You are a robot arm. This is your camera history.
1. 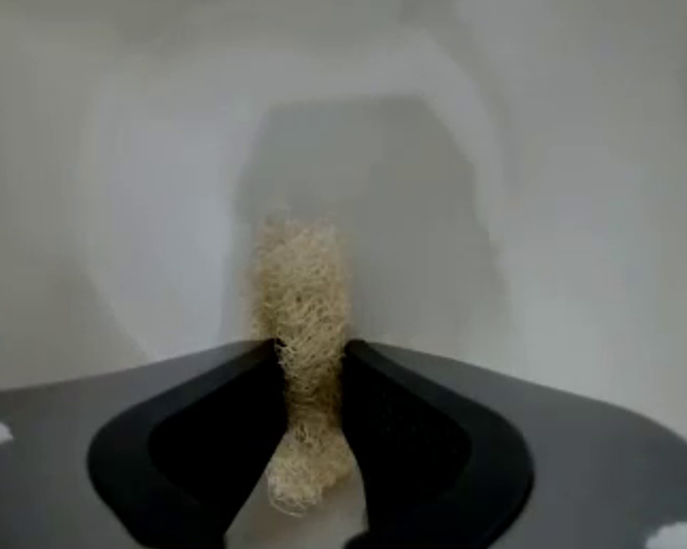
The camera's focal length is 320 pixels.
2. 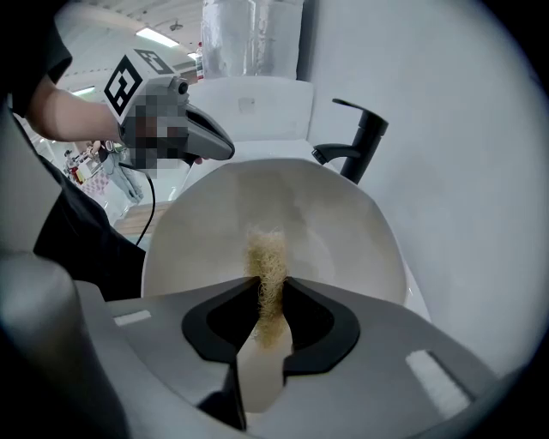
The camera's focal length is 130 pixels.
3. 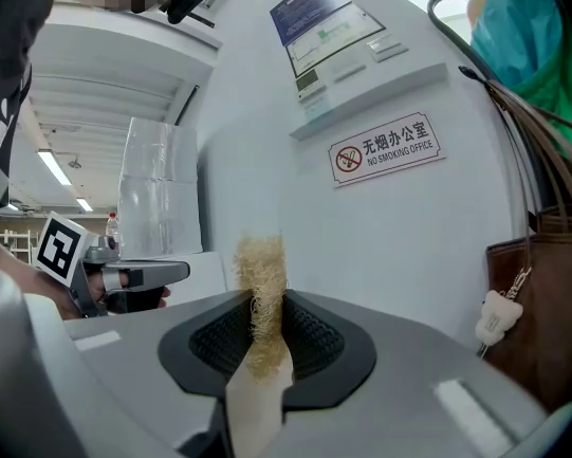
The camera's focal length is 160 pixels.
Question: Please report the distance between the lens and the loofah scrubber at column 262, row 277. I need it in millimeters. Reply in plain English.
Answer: It's about 96 millimeters away.

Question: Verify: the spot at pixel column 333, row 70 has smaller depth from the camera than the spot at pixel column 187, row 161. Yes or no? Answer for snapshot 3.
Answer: yes

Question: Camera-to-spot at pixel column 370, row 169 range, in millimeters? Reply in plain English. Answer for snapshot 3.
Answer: It's about 322 millimeters away.

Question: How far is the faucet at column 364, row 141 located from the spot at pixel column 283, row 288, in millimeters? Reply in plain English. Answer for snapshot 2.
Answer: 221 millimeters

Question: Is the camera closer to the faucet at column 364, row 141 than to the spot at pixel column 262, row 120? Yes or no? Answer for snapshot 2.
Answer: yes

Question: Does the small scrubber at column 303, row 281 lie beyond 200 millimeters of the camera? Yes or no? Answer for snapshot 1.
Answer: no

